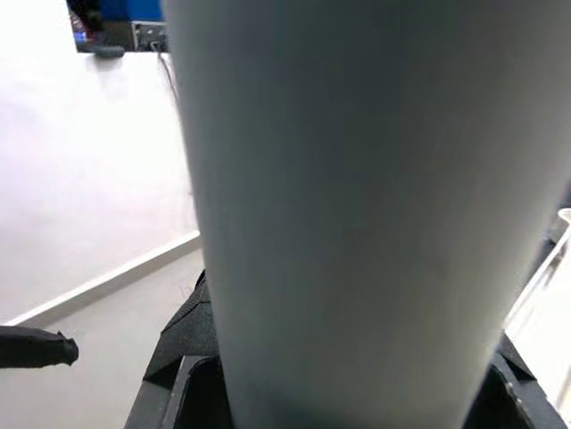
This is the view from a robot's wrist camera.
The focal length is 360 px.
[request] Say the depth of the point at [356, 34]. (in cm) Roughly is fine. Don't use digits.
[reply] four centimetres
[request] Is the distance from the camera to the point at [355, 136] greater than the distance to the point at [500, 394]?
[reply] no
[request] Estimate depth: the point at [201, 89]. (in cm) Roughly is fine. Don't use digits.
[reply] five centimetres
[request] What's the depth to the point at [346, 291], in cm? Roughly is fine. Don't use digits.
[reply] five centimetres
[request] distance camera the point at [335, 172]
(in cm) Roughly is fine. Don't use digits.
[reply] four centimetres
